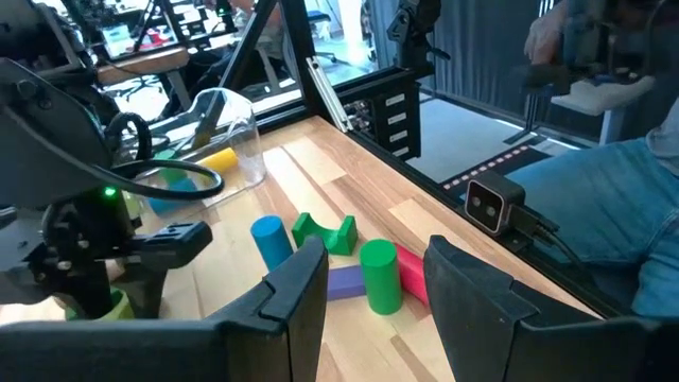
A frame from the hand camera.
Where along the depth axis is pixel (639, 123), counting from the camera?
Approximately 154.1 centimetres.
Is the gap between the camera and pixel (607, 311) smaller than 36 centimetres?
Yes
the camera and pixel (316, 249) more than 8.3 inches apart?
No
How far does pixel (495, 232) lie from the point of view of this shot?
Its depth is about 31.8 centimetres.
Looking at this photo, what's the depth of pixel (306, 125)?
Roughly 62.9 centimetres from the viewpoint.
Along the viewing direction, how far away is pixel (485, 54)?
Its depth is about 212.4 centimetres.
